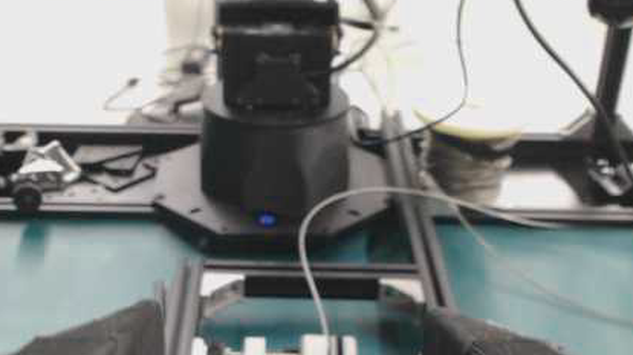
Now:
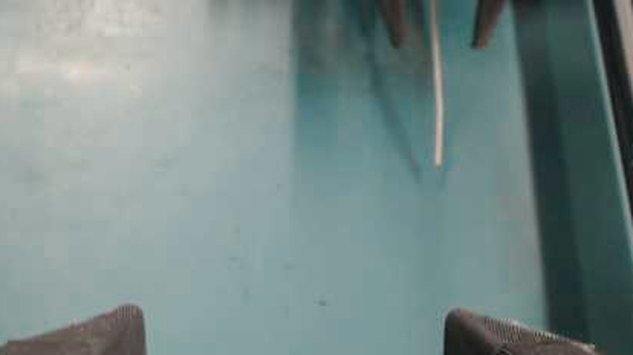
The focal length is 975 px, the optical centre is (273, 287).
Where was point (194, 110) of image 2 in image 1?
out of view
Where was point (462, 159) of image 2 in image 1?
out of view
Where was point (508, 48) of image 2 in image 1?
out of view
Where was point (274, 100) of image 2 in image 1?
out of view
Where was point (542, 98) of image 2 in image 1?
out of view
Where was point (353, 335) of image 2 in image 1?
out of view
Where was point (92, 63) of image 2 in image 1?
out of view
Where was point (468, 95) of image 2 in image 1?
out of view
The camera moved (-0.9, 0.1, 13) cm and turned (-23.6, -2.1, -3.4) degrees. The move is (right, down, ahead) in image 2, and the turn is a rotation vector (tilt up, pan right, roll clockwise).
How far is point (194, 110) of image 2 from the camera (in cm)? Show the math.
Match in image 1: out of view, so can't triangulate
Depth by eye ≈ 37.0 cm
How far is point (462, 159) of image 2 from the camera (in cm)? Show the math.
Match in image 1: out of view, so can't triangulate
Depth by eye ≈ 36.1 cm
